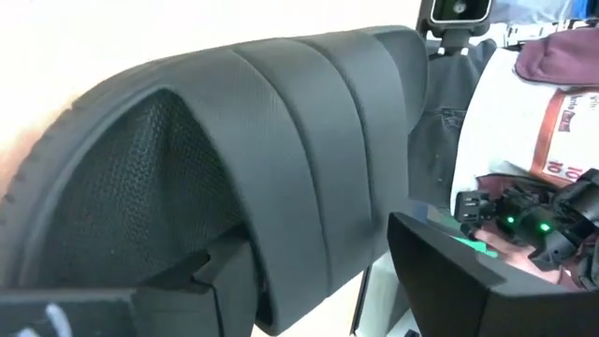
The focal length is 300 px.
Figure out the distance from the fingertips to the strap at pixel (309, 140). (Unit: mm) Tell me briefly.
Distance from the claw tips to the strap at pixel (309, 140) is estimated at 35 mm.
